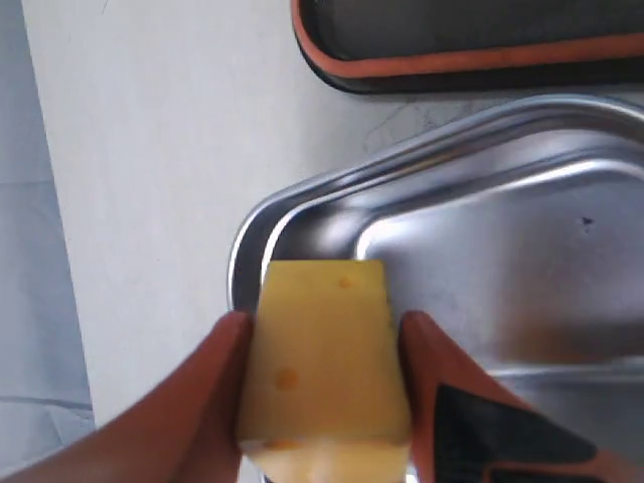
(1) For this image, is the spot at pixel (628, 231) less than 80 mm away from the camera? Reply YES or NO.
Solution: NO.
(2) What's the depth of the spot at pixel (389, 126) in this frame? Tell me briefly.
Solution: Estimated at 200 mm.
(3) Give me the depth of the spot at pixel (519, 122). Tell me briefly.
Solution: Looks like 130 mm.
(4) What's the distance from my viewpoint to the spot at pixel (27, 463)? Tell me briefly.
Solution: Roughly 411 mm.
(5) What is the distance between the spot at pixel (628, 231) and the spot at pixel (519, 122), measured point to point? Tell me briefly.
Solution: 52 mm or so.
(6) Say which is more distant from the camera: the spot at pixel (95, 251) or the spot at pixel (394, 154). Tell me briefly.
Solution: I'd go with the spot at pixel (95, 251).
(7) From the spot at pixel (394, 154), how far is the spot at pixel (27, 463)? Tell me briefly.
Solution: I get 435 mm.
